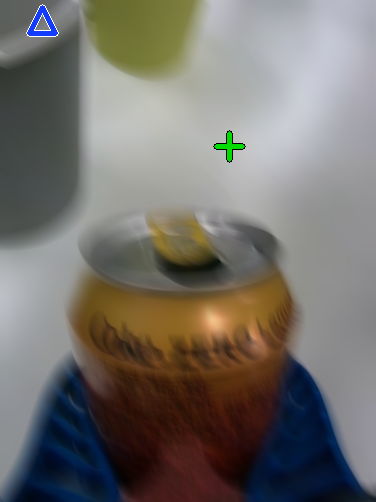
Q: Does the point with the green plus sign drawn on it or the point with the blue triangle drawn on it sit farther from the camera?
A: The point with the green plus sign drawn on it
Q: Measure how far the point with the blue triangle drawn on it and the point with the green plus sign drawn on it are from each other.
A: 283 mm
